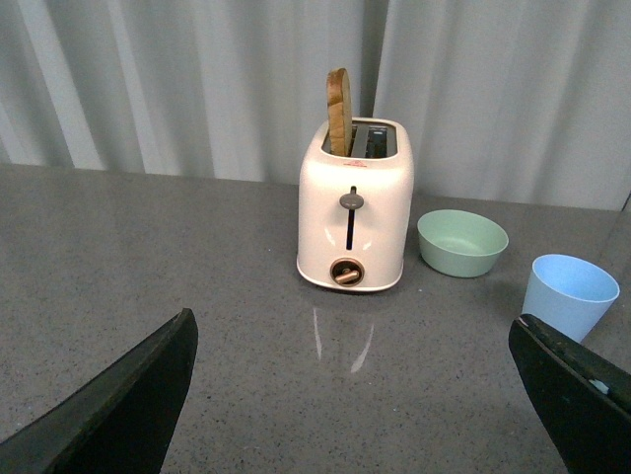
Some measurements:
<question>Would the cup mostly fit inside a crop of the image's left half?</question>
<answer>no</answer>
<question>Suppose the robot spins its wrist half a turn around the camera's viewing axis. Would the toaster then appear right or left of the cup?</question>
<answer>right</answer>
